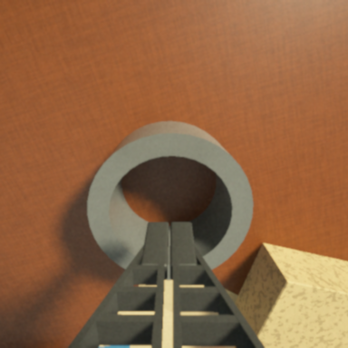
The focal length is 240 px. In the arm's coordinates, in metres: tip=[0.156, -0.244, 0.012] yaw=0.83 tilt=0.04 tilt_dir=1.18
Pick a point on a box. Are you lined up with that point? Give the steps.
Box: at (321, 302)
Going straight down, the gripper lands at: (166, 169)
Gap right in the picture ≈ 0.115 m
Gap up in the picture ≈ -0.089 m
Picture right, in the arm's axes = (cos(yaw), sin(yaw)) = (cos(0.83), sin(0.83)) = (0.675, 0.738)
Picture up, in the arm's axes = (-sin(yaw), cos(yaw)) = (-0.738, 0.675)
Move = gap right · picture right + gap up · picture up = 0.115 · (0.675, 0.738) + (-0.089) · (-0.738, 0.675) = (0.143, 0.025) m
Target = tip + move = (0.156, -0.244) + (0.143, 0.025) = (0.299, -0.219) m
Distance to move = √(0.143² + 0.025²) = 0.145 m
Lined up (within 0.02 m)? 0.145 ≥ 0.02, so no
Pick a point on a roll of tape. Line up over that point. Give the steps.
Roll of tape: at (207, 227)
Going straight down, the gripper lands at: (166, 169)
Gap right in the picture ≈ 0.030 m
Gap up in the picture ≈ -0.037 m
Picture right, in the arm's axes = (cos(yaw), sin(yaw)) = (cos(0.83), sin(0.83)) = (0.675, 0.738)
Picture up, in the arm's axes = (-sin(yaw), cos(yaw)) = (-0.738, 0.675)
Move = gap right · picture right + gap up · picture up = 0.030 · (0.675, 0.738) + (-0.037) · (-0.738, 0.675) = (0.048, -0.003) m
Target = tip + move = (0.156, -0.244) + (0.048, -0.003) = (0.204, -0.247) m
Distance to move = √(0.048² + (-0.003)²) = 0.048 m
Lined up before the move (within 0.02 m)? 0.048 ≥ 0.02, so no
